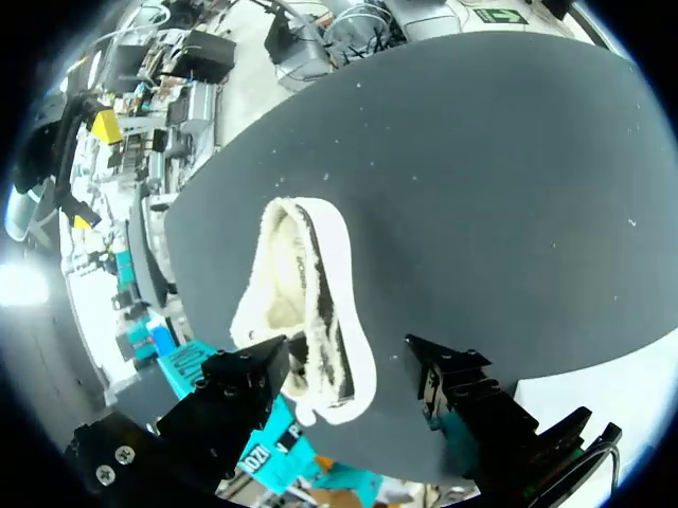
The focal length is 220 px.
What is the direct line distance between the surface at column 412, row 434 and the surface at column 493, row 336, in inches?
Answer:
~8 inches
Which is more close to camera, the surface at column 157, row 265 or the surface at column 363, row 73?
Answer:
It looks like the surface at column 363, row 73 is nearer.
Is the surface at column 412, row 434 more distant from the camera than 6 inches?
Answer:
yes
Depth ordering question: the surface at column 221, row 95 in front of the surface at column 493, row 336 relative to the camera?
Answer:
no
